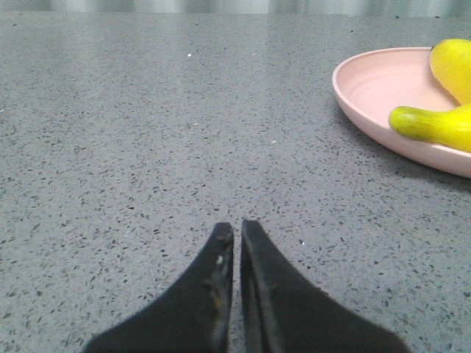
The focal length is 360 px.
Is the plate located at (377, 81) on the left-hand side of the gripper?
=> No
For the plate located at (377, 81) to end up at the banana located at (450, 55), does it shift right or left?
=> Right
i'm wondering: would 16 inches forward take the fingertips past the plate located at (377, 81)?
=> Yes
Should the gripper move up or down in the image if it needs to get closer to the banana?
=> Up
